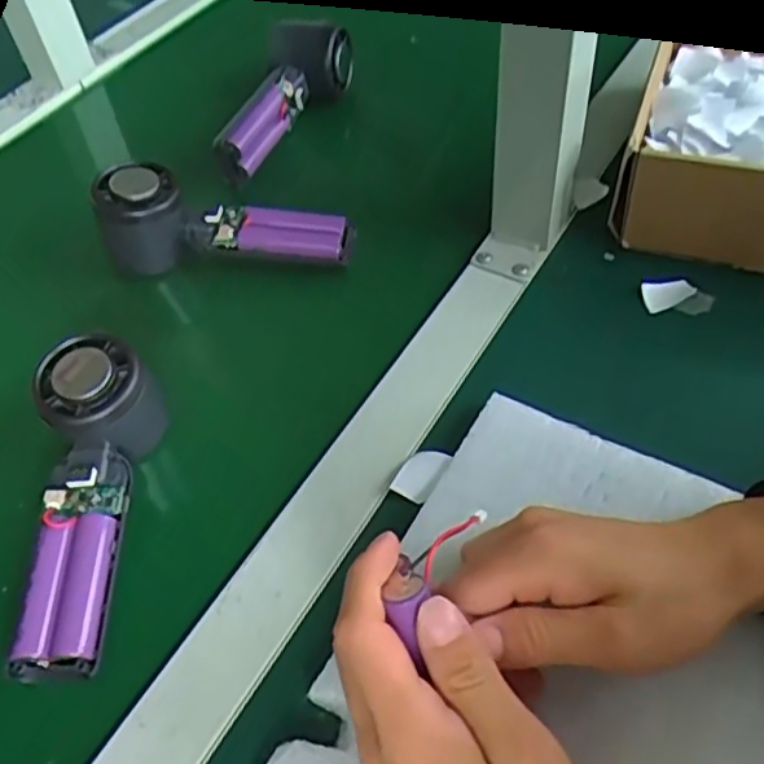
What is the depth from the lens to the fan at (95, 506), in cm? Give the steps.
Opposite edges: (106, 334), (75, 676)
Physical size across the line of sight ≈ 16.9 cm
Size in pixels = sqrt((106 - 75)^2 + (676 - 334)^2) = 343 px
Focal length ≈ 760 px
Distance = focal length * physical size / size in pixels = 760 * 16.9 / 343 = 37.4 cm
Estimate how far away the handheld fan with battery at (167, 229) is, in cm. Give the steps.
Opposite edges: (100, 233), (345, 218)
Physical size across the line of sight ≈ 15.7 cm
Size in pixels = sqrt((345 - 100)^2 + (233 - 218)^2) = 245 px
Distance = focal length * physical size / size in pixels = 760 * 15.7 / 245 = 48.7 cm
